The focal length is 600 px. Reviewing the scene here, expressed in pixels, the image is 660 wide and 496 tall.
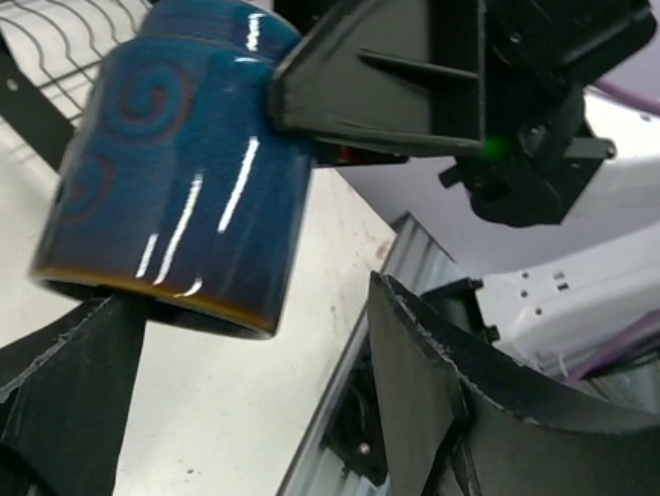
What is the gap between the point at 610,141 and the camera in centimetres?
31.9

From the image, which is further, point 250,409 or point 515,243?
point 515,243

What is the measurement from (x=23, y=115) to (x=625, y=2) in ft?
1.298

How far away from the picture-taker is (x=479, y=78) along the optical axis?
18.0 cm

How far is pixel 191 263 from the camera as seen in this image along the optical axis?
0.418 ft

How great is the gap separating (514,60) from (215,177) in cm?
18.7

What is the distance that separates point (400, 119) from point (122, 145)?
0.079 meters

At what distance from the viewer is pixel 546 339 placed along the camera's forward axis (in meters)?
0.488

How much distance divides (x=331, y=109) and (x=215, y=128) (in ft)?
0.101

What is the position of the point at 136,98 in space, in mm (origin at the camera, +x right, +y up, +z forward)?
(-45, 35, 133)

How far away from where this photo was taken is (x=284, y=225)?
14.3 cm

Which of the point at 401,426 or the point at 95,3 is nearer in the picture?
the point at 401,426

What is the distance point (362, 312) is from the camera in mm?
664

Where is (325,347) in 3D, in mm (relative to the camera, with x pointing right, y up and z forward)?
(-6, -97, 593)

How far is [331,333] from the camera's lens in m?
0.610

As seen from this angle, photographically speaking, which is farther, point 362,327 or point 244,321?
point 362,327

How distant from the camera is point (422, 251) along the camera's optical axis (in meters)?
0.815

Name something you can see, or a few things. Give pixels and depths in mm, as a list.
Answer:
- blue cup [176,164]: 129 mm
